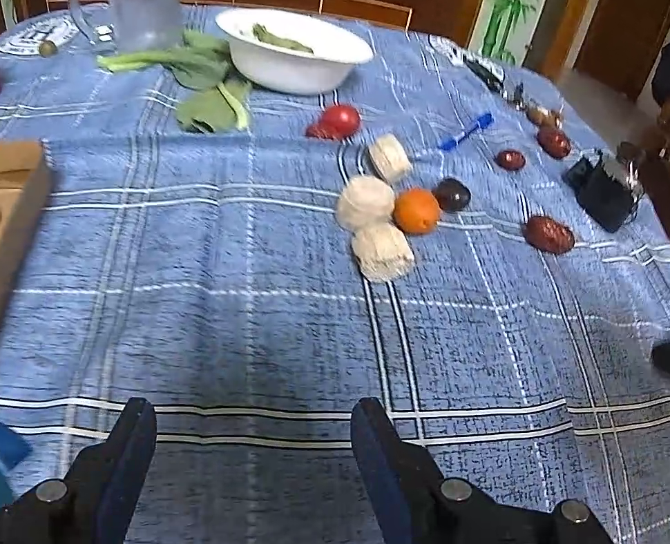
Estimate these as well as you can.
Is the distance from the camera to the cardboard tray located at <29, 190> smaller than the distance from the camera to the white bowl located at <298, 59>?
Yes.
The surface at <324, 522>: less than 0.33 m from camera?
Yes.
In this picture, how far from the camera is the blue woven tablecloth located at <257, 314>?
About 0.223 m.
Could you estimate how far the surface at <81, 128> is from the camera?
About 0.297 m.
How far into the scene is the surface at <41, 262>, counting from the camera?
About 0.211 m.
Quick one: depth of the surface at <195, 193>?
About 0.270 m.
